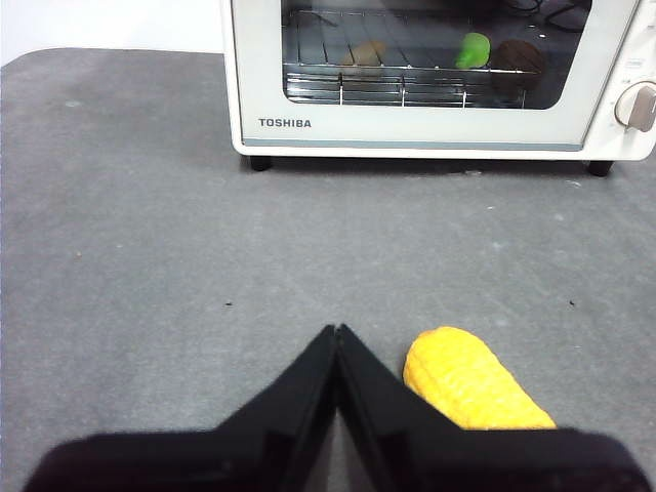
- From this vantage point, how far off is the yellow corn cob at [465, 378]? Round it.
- I'd estimate 20 centimeters.
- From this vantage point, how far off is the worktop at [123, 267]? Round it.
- I'd estimate 31 centimeters.
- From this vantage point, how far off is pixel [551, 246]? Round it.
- I'd estimate 35 centimeters.
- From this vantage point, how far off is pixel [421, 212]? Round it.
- I'd estimate 38 centimeters.
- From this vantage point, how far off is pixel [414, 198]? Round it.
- I'd estimate 40 centimeters.
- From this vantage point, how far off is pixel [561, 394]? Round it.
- I'd estimate 25 centimeters.
